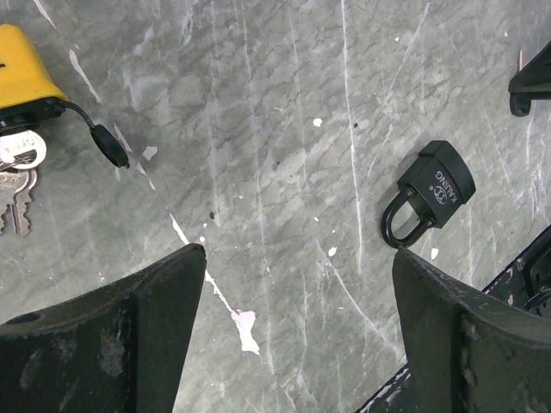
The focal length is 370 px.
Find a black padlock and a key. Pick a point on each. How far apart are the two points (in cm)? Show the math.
Black padlock: pixel (436, 187), depth ≈ 28.9 cm
Key: pixel (6, 182), depth ≈ 18.3 cm
Gap in the image plane ≈ 24.9 cm
Depth gap = 28.9 - 18.3 = 10.6 cm
Distance = √(gap in the image plane² + depth gap²) = √(24.9² + 10.6²) = 27.1 cm
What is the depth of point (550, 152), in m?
0.402
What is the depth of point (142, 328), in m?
0.094
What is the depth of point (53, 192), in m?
0.194
